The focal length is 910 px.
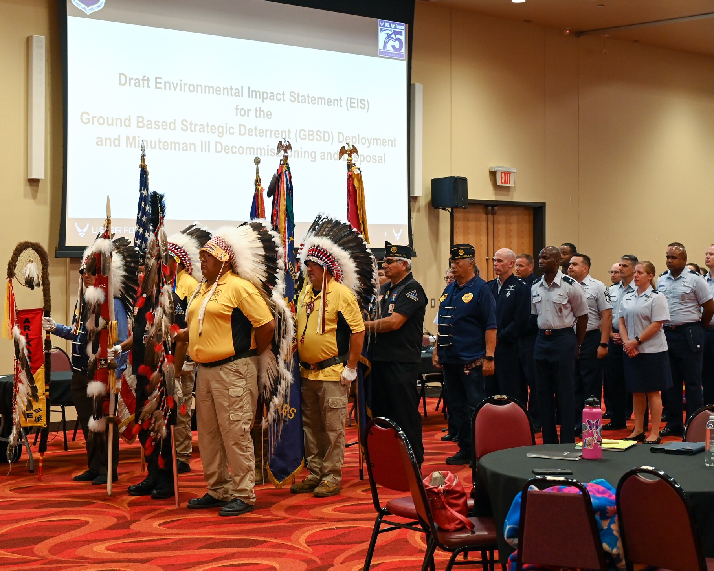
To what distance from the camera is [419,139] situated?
10.7m

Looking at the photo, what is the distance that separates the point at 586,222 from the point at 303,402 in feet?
24.9

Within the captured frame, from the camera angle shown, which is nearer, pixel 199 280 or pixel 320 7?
pixel 199 280

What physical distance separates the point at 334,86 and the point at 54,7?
308cm

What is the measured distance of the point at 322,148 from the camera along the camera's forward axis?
9978 mm

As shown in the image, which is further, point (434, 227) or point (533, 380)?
point (434, 227)

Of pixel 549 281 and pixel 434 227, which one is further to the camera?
pixel 434 227

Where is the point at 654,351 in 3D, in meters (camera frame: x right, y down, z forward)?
(2.34, 0.52, 7.17)

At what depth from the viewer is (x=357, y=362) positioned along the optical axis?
5948mm

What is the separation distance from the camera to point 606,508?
3.03 metres

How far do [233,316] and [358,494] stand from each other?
149cm

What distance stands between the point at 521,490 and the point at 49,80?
6.64 meters

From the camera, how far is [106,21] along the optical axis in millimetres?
8546

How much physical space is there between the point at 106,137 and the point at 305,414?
3.85 meters

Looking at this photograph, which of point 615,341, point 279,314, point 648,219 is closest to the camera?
point 279,314

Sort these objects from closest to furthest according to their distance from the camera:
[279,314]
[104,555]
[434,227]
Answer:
[104,555], [279,314], [434,227]

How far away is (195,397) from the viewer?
5557 mm

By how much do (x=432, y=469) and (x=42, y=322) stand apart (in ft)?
9.73

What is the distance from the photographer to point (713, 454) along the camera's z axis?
12.2 ft

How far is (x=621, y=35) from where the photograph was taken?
1269cm

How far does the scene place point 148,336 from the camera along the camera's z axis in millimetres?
5774

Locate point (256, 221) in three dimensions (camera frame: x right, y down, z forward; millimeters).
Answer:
(-640, -404, 5783)

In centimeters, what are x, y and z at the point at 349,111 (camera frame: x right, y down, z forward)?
(-8, -195, 1020)
